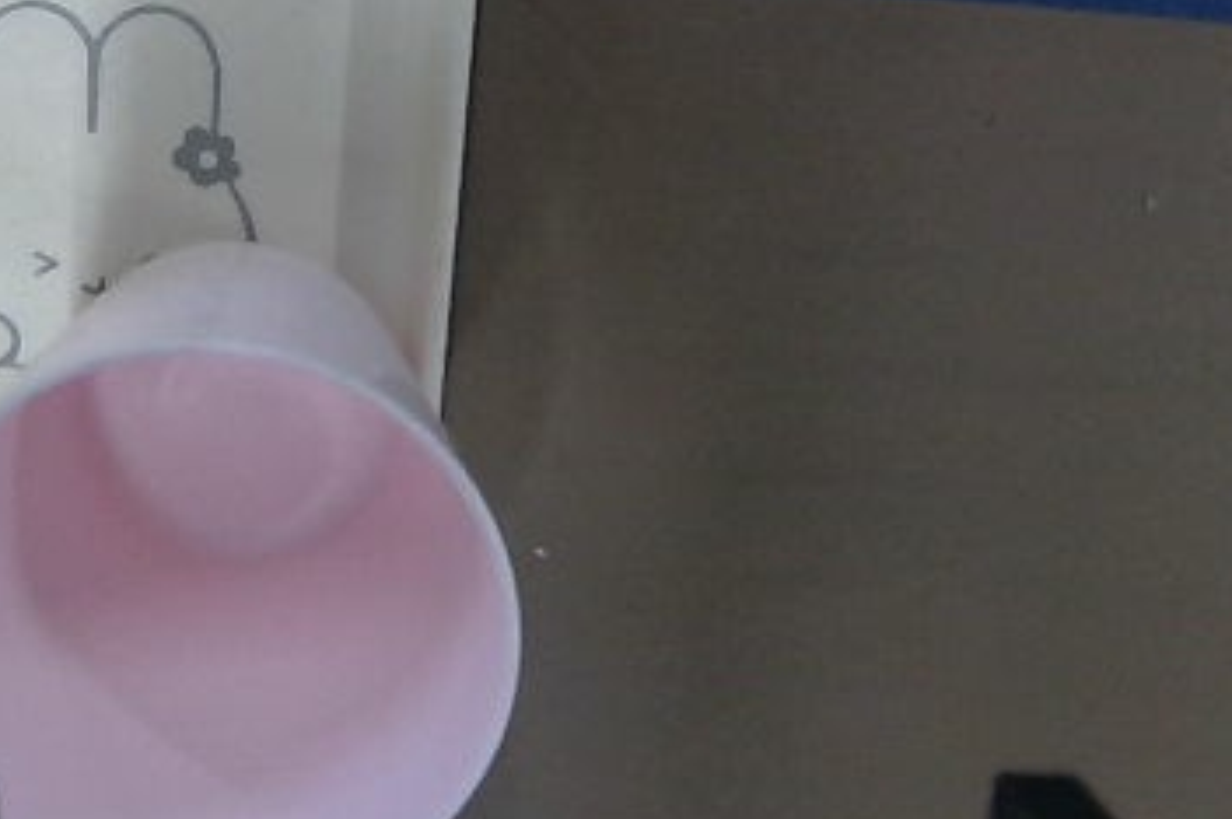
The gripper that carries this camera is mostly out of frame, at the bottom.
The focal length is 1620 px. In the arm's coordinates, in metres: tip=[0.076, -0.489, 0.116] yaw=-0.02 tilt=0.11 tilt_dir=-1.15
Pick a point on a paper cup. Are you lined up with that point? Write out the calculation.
Paper cup: pixel (201, 593)
Spot straight below the gripper: (472, 627)
Offset right in the image ≈ -0.039 m
Offset up in the image ≈ -0.027 m (as if seen from straight overhead; perspective puts the point's pixel above the landing spot)
Image right, in the arm's axes = (cos(yaw), sin(yaw)) = (cos(-0.02), sin(-0.02)) = (1.000, -0.020)
Image up, in the arm's axes = (-sin(yaw), cos(yaw)) = (0.020, 1.000)
Move = offset right × image right + offset up × image up = -0.039 × (1.000, -0.020) + (-0.027) × (0.020, 1.000) = (-0.040, -0.026) m
New position = tip + move = (0.076, -0.489) + (-0.040, -0.026) = (0.036, -0.515) m
Length of the move = √((-0.040)² + (-0.026)²) = 0.048 m
Lined up (within 0.02 m)? 0.048 ≥ 0.02, so no
